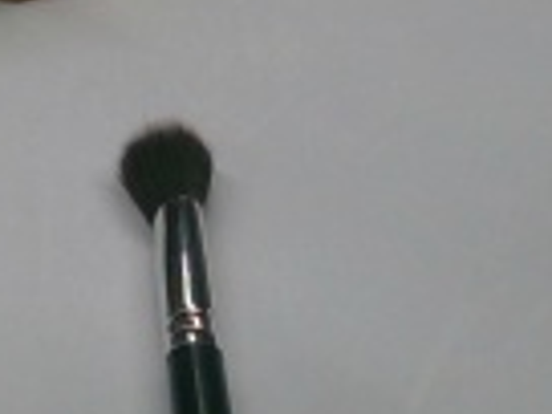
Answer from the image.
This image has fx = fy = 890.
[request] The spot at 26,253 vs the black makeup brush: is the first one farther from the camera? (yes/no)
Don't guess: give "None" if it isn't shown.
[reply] yes
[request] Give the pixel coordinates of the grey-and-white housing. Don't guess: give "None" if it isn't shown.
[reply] None
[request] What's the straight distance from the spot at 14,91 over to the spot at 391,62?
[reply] 12.5 cm
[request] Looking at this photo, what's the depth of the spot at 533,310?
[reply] 21.9 cm
